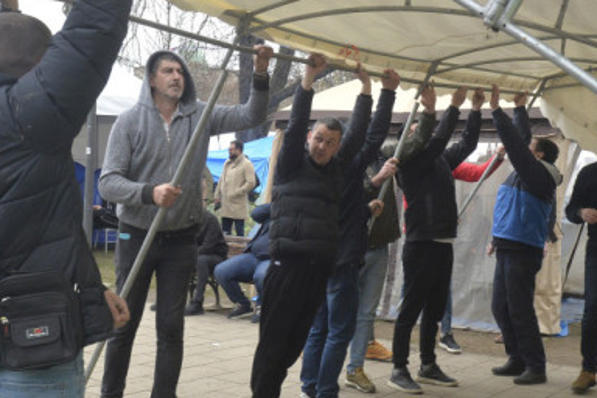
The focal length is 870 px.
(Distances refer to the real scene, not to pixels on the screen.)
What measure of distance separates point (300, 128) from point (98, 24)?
2.80 meters

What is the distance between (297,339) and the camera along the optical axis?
5.16 meters

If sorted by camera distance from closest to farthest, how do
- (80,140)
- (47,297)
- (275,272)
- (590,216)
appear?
1. (47,297)
2. (275,272)
3. (590,216)
4. (80,140)

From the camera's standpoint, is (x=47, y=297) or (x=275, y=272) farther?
(x=275, y=272)

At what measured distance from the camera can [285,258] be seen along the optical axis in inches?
199

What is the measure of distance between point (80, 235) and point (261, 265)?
634 cm

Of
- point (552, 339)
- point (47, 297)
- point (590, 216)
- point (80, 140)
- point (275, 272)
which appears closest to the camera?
point (47, 297)

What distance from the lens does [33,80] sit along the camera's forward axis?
227 cm

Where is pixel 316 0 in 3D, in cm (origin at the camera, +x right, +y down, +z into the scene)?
(11, -122, 535)

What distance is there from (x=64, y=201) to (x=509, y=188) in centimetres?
542

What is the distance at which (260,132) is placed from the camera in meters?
21.9

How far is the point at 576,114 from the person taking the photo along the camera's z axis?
7247 mm

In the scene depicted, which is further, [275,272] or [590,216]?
[590,216]

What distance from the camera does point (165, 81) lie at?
506cm

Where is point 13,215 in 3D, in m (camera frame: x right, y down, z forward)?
(-0.72, 0.04, 2.30)

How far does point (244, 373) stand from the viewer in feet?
23.3

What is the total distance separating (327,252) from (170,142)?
111cm

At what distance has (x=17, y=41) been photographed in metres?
2.50

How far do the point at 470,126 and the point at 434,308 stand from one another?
4.81ft

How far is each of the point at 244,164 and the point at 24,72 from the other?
488 inches

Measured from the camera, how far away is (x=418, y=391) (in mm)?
6630

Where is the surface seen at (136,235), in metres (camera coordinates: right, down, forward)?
(-0.91, 0.21, 5.03)

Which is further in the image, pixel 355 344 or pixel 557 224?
pixel 557 224
